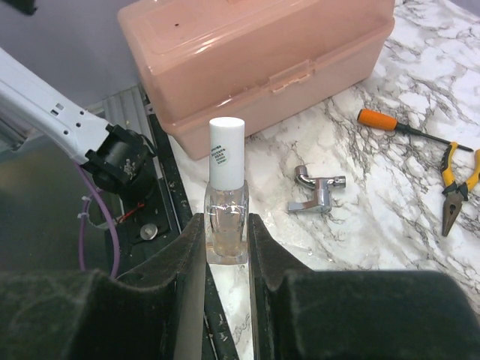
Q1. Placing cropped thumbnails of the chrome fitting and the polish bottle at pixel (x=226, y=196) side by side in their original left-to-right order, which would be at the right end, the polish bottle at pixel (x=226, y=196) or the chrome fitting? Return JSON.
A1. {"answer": "the chrome fitting"}

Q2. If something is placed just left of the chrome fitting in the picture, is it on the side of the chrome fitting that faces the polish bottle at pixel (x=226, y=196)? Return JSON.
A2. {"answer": "yes"}

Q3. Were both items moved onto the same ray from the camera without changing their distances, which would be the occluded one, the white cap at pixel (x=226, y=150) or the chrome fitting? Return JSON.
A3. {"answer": "the chrome fitting"}

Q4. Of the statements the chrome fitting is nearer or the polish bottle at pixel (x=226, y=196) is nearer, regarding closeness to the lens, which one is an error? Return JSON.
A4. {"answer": "the chrome fitting is nearer"}

